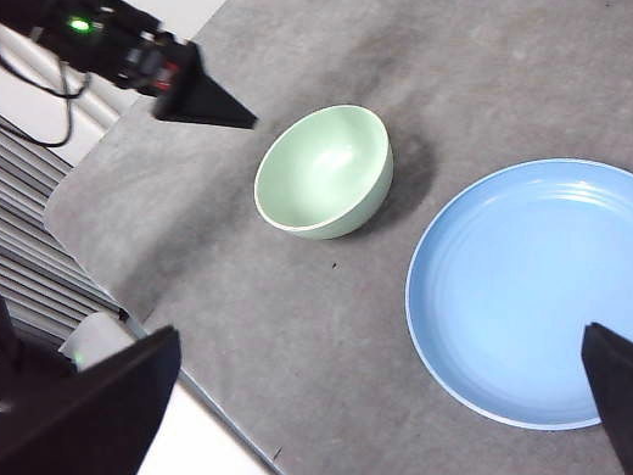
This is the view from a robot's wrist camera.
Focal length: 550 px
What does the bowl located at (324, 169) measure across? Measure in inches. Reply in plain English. In reality, the bowl located at (324, 169) is 5.2 inches wide.
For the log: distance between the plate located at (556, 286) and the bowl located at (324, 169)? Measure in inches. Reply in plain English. Between the plate located at (556, 286) and the bowl located at (324, 169), the distance is 10.3 inches.
